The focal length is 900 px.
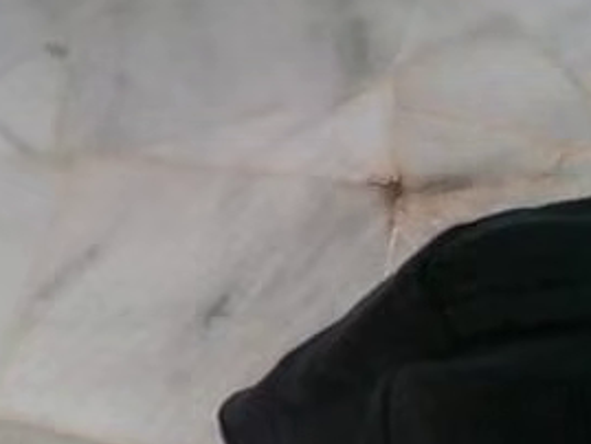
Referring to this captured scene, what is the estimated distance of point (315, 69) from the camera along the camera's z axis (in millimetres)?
900

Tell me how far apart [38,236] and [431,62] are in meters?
0.42

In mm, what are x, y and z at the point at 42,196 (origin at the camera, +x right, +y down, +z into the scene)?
(-251, -25, 867)

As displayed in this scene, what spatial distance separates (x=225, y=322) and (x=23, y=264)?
0.21 metres

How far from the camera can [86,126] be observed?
0.90m

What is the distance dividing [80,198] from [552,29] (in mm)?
484

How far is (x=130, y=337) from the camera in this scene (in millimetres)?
783

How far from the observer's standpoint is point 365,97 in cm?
87.7

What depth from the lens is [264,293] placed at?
0.79 meters

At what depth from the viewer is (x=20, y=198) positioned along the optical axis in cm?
87.1

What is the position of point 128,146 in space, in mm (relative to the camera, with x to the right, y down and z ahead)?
(-167, -75, 884)

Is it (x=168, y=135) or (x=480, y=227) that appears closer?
(x=480, y=227)

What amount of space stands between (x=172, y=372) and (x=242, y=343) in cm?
6.6

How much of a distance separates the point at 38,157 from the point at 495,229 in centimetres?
81.9

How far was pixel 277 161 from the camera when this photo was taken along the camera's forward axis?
854 mm

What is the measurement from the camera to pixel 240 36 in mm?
933

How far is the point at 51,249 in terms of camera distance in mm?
838

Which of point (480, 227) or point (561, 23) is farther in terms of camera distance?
point (561, 23)

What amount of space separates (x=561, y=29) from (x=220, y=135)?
1.117 ft

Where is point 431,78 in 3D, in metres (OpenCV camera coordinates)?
(0.128, -0.136, 0.879)
